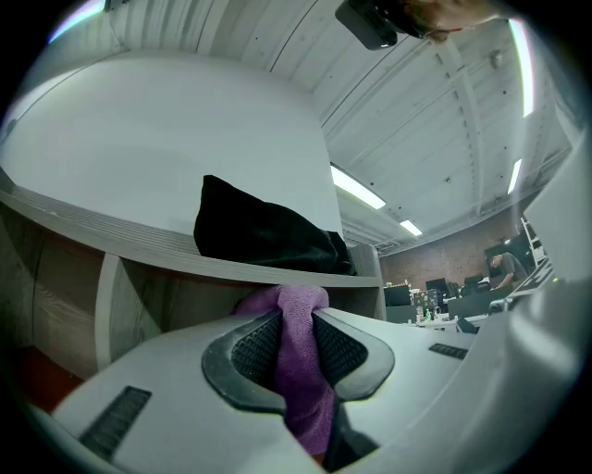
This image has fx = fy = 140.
The depth of the black bag located at <265, 231> is 16.1 cm.
The segment joining the spot at <357, 237> and the black bag located at <265, 231> has a length of 402.8 cm.
Measured from the camera, the spot at <253, 335> is 6.2 cm away.
The depth at the spot at <323, 180> is 42.0 cm.
The Euclidean distance from the spot at <308, 165> to the spot at <253, 335> measures 45.1 cm.
The distance from the camera to the spot at <371, 138> is 138.0 cm.
Comparing how far the spot at <357, 237> and the spot at <308, 165> are from the camera, the nearer is the spot at <308, 165>.
The direct distance between the spot at <346, 131> and the spot at <323, 180> works out to 149.8 cm.
